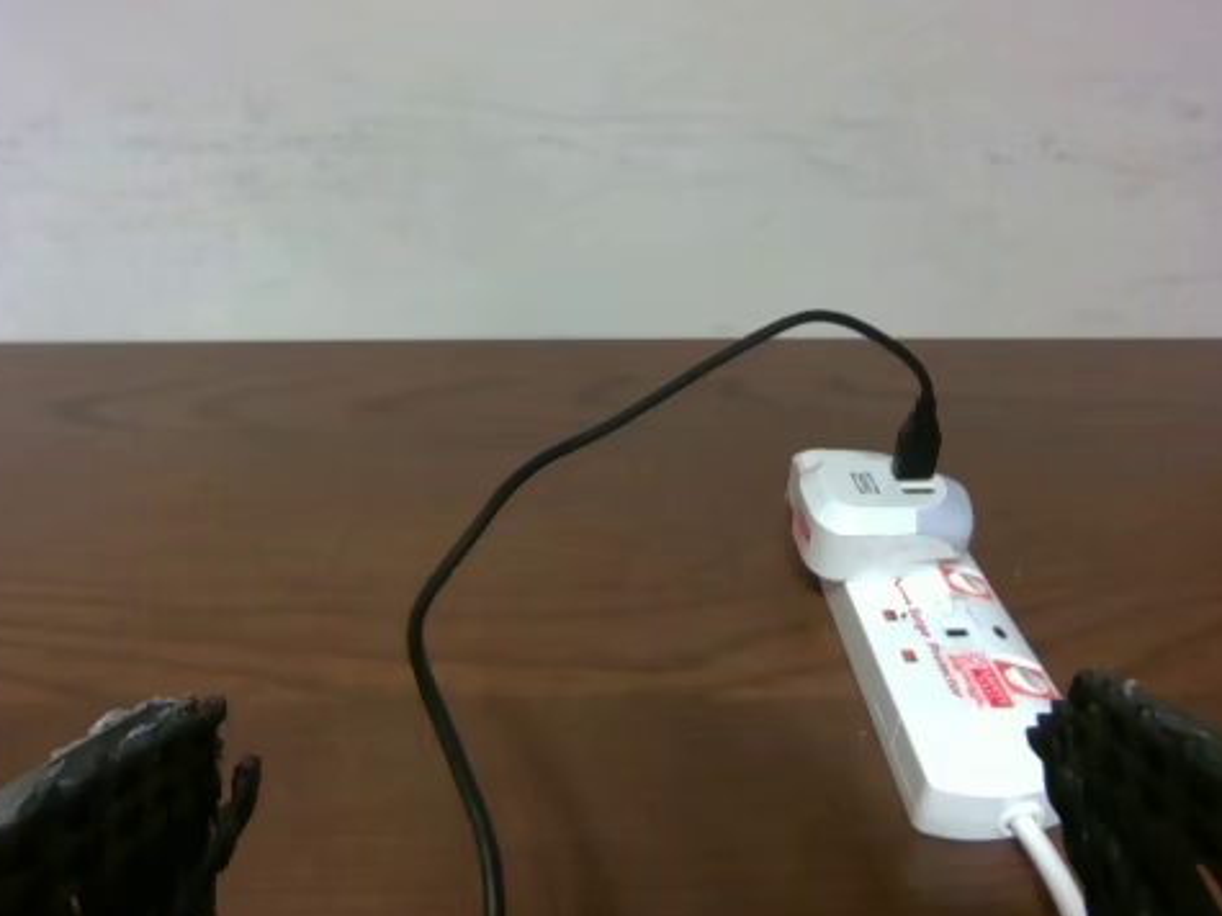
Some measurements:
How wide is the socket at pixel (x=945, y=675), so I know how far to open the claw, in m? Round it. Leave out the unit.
0.07
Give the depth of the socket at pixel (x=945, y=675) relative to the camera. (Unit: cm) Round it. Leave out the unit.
30
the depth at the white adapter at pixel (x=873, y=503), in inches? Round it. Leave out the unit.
13
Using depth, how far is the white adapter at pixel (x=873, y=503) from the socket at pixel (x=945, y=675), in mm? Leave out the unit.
73
